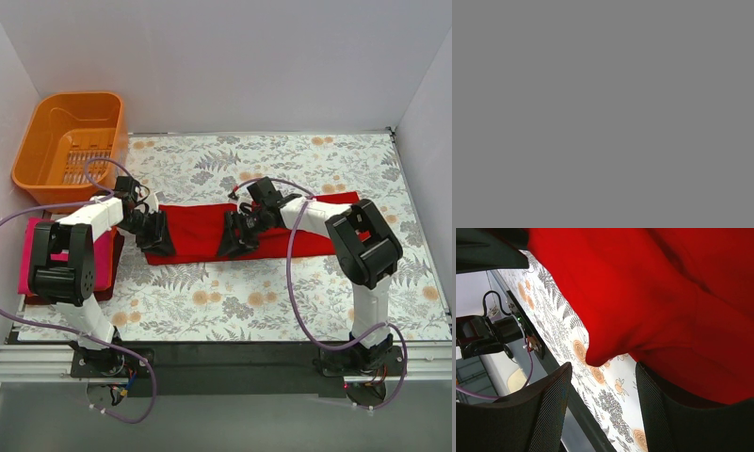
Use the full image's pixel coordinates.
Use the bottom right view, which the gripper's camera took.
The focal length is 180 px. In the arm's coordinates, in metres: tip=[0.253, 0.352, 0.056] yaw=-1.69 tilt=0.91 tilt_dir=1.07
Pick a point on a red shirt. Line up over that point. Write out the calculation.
Red shirt: pixel (652, 297)
Where the gripper would land: (636, 348)
Offset right in the picture ≈ 0.030 m
Offset up in the picture ≈ 0.062 m
Picture right, in the arm's axes = (cos(yaw), sin(yaw)) = (cos(-1.69), sin(-1.69)) = (-0.119, -0.993)
Picture up, in the arm's axes = (-sin(yaw), cos(yaw)) = (0.993, -0.119)
Move = offset right × picture right + offset up × picture up = 0.030 × (-0.119, -0.993) + 0.062 × (0.993, -0.119) = (0.058, -0.037) m
Target = tip + move = (0.253, 0.352) + (0.058, -0.037) = (0.311, 0.315) m
Length of the move = √(0.058² + (-0.037)²) = 0.069 m
Lined up to begin with (within 0.02 m)? 0.069 ≥ 0.02, so no
